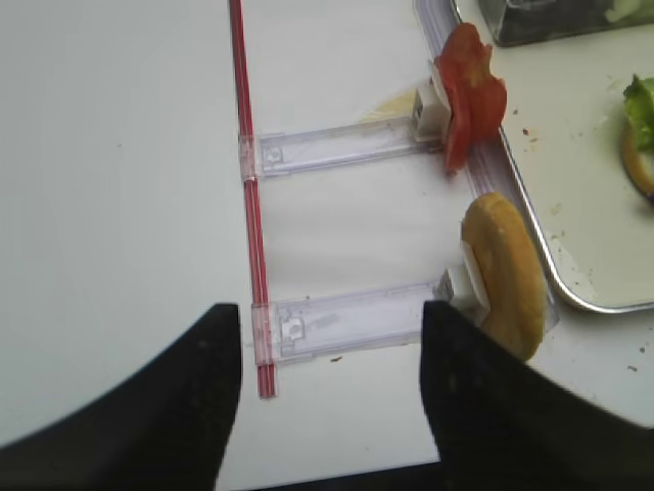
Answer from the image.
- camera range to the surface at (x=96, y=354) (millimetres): 327
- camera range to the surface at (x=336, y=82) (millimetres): 414
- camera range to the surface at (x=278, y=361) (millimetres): 316
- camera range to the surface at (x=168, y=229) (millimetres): 363
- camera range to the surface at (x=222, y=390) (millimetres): 102
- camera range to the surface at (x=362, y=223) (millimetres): 355
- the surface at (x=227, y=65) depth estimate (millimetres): 429
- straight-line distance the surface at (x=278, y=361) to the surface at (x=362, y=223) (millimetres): 110
